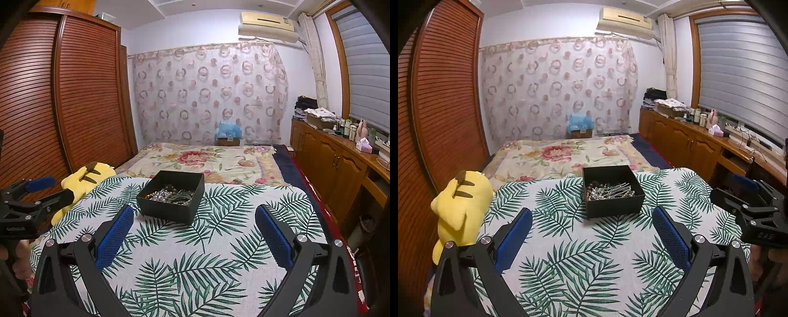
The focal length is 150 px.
d_depth(the black box at (613, 193), the spot at pixel (612, 255)) - 12.3 centimetres
viewer distance to the palm-leaf cloth at (568, 256) - 23.7 centimetres
distance camera to the spot at pixel (589, 284) - 19.0 centimetres
